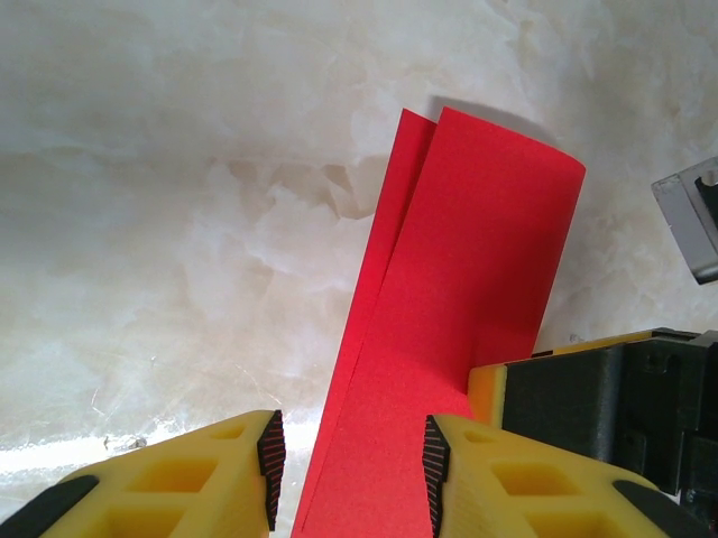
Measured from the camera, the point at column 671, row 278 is 29.6cm away.
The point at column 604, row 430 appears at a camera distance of 13.5cm.
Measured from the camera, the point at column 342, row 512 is 19.4cm away.
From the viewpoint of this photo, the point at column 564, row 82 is 22.2cm away.
